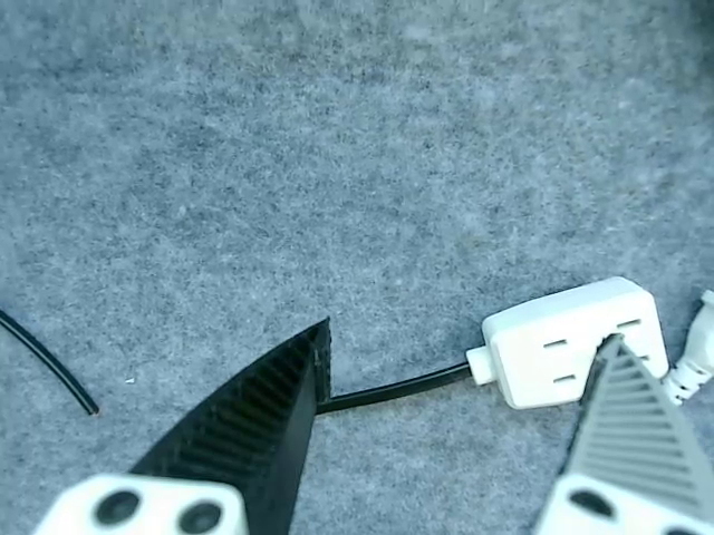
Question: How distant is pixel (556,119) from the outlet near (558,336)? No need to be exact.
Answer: 7 cm

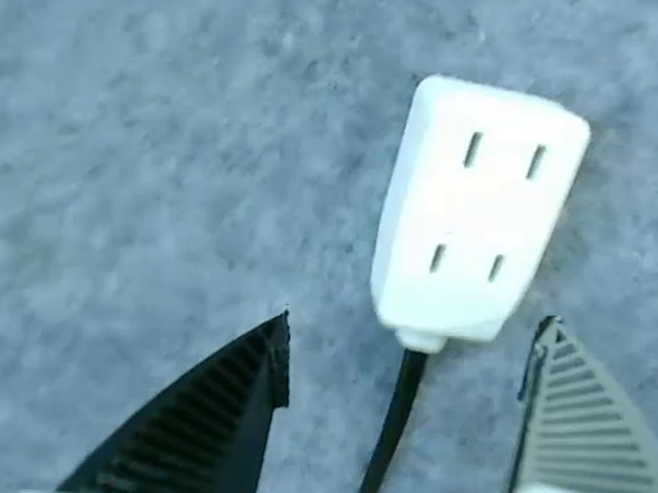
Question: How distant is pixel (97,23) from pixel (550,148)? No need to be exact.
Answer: 9 cm

